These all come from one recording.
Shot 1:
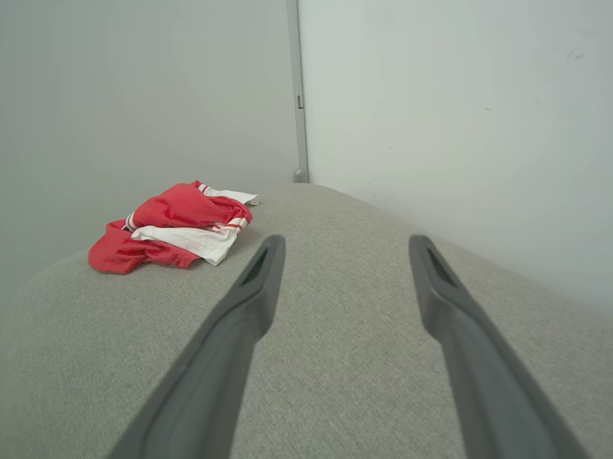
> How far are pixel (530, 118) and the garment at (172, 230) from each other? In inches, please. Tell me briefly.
I'd say 21.9 in.
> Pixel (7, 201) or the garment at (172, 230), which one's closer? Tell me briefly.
The garment at (172, 230).
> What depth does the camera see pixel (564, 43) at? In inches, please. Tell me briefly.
Somewhere near 15.3 in.
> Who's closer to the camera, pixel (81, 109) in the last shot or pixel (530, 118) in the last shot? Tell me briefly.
Pixel (530, 118) in the last shot is closest.
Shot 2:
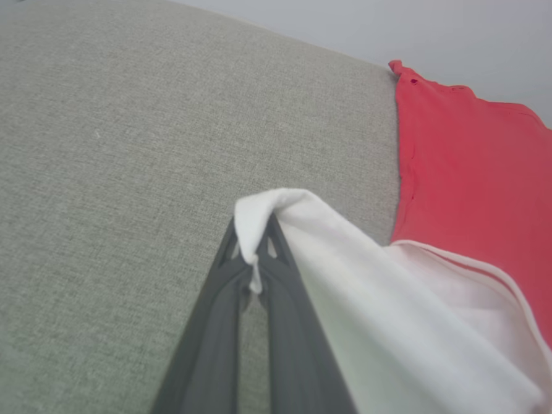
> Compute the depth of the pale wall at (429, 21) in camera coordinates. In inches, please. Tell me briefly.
It's about 18.7 in away.
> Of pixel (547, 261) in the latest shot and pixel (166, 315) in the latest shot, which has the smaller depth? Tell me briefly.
Going with pixel (166, 315) in the latest shot.
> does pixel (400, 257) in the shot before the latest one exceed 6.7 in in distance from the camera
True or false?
true
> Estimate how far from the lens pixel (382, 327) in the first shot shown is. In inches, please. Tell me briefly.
Maybe 11.8 in.
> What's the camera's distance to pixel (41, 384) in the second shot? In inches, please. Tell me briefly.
Approximately 4.5 in.
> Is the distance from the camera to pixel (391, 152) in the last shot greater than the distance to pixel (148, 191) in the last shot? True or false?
true
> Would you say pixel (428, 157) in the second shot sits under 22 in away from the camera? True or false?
true
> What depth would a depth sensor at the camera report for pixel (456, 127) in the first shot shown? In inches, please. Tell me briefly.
Estimated at 22.1 in.
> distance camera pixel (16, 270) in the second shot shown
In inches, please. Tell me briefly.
About 5.2 in from the camera.
